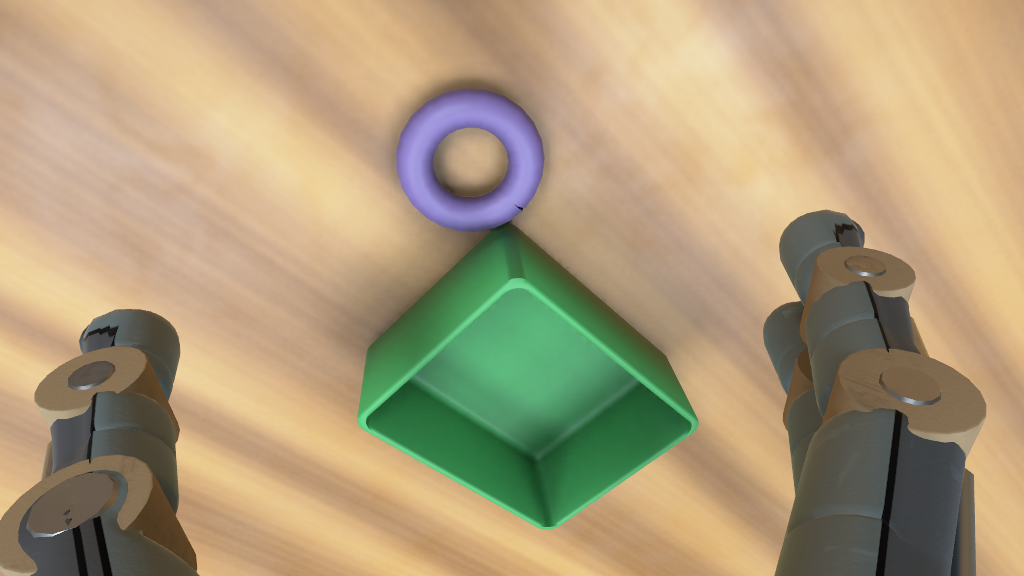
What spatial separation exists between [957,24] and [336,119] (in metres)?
0.200

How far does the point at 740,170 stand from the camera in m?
0.217

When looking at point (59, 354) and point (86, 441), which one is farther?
point (59, 354)

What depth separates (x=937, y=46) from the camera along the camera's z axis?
201 mm

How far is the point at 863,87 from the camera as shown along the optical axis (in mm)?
206

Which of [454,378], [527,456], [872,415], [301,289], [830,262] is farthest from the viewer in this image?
[527,456]

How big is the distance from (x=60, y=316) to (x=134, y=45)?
0.105 metres

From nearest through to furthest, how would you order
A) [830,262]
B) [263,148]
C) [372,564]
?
1. [830,262]
2. [263,148]
3. [372,564]

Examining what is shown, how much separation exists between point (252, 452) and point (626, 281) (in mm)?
174

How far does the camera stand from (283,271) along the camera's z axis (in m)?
0.219

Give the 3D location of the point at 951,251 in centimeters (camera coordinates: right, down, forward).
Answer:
(17.6, -1.5, 24.7)

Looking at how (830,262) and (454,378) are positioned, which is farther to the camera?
(454,378)

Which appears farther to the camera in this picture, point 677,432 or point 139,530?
point 677,432

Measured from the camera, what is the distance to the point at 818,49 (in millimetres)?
197

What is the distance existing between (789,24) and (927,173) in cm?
8.4

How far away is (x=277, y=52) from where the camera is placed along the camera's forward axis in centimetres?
18.0

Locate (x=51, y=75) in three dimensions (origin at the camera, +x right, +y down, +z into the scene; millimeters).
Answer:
(-132, -61, 177)

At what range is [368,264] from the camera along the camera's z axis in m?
0.222

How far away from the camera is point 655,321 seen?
25.0 cm

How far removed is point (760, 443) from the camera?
298mm

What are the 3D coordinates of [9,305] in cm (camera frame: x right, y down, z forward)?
(-17.5, 0.6, 21.5)

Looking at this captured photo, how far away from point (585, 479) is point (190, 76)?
20.0 centimetres

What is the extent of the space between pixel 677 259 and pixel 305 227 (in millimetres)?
136
